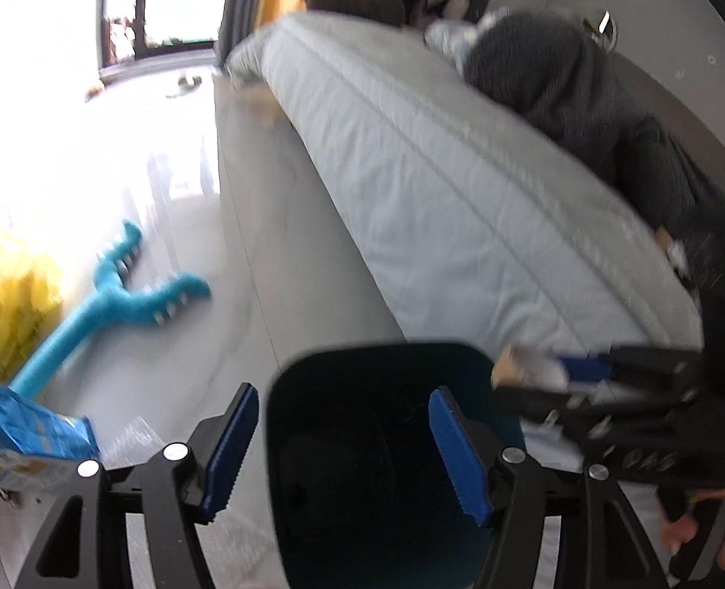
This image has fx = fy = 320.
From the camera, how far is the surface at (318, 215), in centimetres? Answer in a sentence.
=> I'd say 76.8 centimeters.
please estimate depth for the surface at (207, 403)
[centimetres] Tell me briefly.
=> Roughly 44.3 centimeters from the viewpoint.
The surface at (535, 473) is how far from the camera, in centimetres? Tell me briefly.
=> 6.3 centimeters, roughly.
